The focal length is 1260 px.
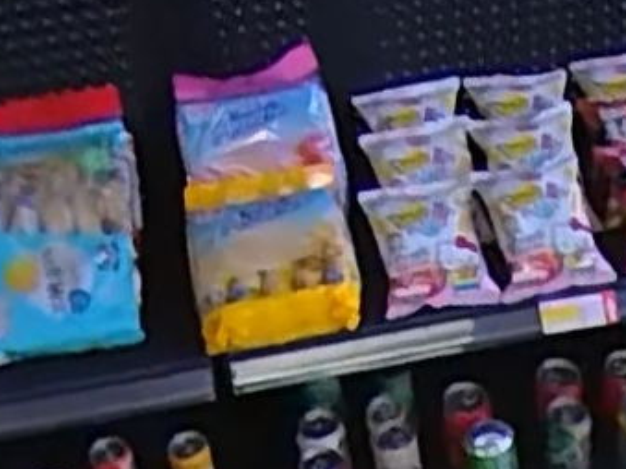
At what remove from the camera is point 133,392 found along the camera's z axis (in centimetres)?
152.5

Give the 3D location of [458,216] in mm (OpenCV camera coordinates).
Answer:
(168, -20, 1444)

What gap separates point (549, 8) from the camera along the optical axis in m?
1.534

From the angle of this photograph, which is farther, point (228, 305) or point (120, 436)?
point (120, 436)

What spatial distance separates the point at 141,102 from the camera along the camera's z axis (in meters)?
1.564

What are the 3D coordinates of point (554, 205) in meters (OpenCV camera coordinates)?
(0.273, -0.033, 1.406)

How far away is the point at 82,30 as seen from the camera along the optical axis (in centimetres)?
154.0

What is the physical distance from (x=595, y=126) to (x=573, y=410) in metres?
0.358

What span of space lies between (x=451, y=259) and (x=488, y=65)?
0.270m

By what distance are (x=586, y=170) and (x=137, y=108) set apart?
54.8cm

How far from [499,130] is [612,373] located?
13.50 inches

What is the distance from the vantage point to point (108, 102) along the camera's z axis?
1566 mm

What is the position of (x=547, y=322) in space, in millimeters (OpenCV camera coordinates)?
(263, 99, 1396)

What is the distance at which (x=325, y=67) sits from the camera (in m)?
1.552

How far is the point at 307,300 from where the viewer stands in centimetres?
140.4

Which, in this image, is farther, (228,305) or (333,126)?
(333,126)

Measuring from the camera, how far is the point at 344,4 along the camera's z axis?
1.510 meters

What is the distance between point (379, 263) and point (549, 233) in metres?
0.197

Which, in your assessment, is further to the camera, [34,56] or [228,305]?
[34,56]

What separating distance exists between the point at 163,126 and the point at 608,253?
1.827 ft

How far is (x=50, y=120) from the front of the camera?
1550mm
